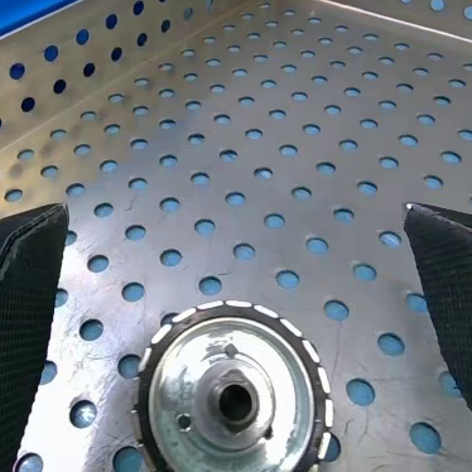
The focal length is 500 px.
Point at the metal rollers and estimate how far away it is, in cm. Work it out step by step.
Position in the image: (232, 396)
Edges: (135, 385), (328, 386)
Size in the image = √((328 − 135)² + (386 − 385)²) = 193 px
True size ≈ 4.3 cm
Depth = focal length × true size / size in the image = 500 × 4.3 / 193 = 11.1 cm
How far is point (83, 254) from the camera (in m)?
0.152
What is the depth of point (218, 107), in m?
0.200
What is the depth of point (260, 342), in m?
0.115
